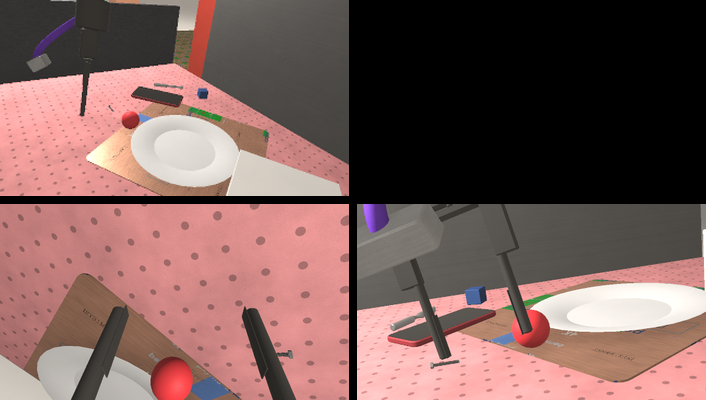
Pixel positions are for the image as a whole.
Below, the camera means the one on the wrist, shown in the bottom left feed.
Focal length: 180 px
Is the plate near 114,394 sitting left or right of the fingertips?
Left
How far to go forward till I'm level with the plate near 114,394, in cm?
3.7 cm
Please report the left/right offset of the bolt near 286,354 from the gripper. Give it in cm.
8.9 cm to the right
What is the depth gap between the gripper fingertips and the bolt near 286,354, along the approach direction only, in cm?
1.1 cm
